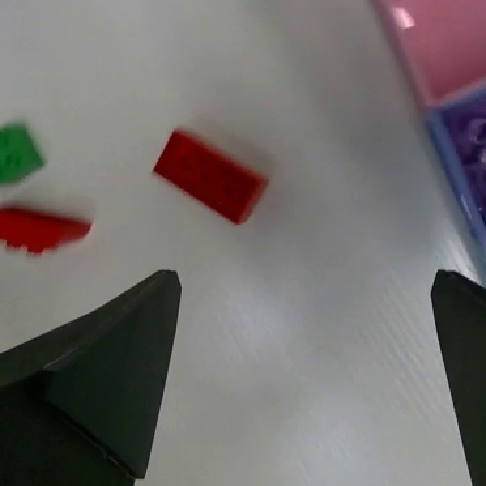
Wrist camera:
If the red lego seen at (x=190, y=163) were moved to the opposite side of the gripper, would it then be to the right of the gripper from the camera's view?
yes

Should a gripper that must stay clear of the dark green lego seen at (x=9, y=154) avoid moving right from the red lego seen at (x=190, y=163), as seen by the camera?
no

